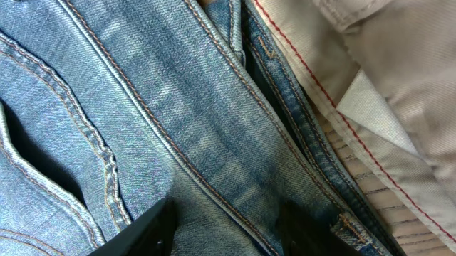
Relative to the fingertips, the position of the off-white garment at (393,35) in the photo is higher.
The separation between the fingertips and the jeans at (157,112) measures 48 mm.
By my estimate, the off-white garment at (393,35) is 56 mm from the camera.
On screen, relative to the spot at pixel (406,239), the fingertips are higher.
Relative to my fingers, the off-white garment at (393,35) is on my right.
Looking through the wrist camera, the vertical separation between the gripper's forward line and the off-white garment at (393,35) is 68 mm up.
